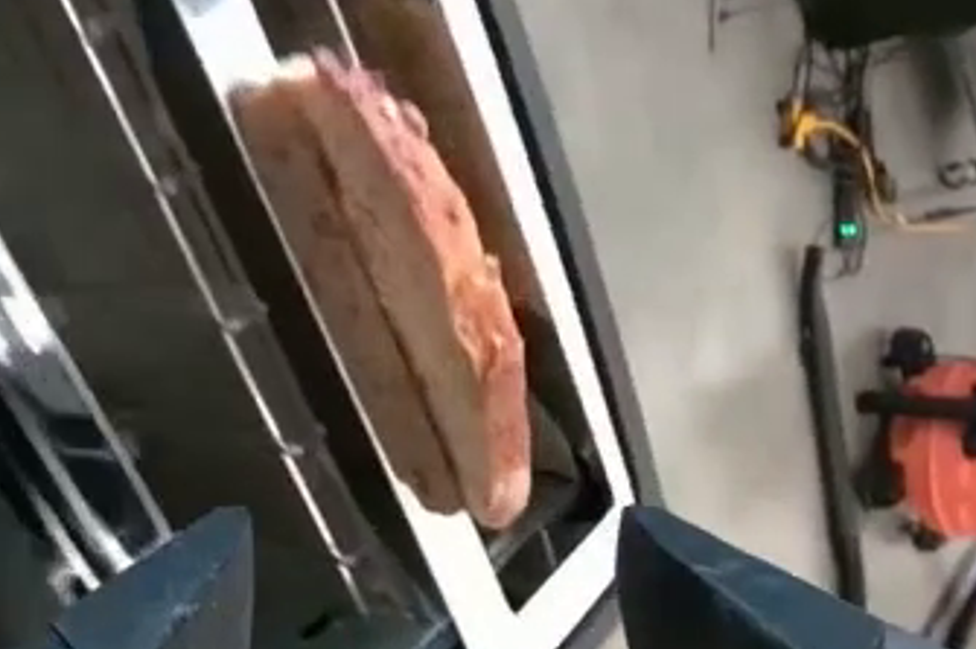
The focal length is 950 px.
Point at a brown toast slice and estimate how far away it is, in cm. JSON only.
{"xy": [388, 286], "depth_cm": 14.1}
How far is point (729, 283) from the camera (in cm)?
222.1
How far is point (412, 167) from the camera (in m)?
0.14
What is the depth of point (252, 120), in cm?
13.3
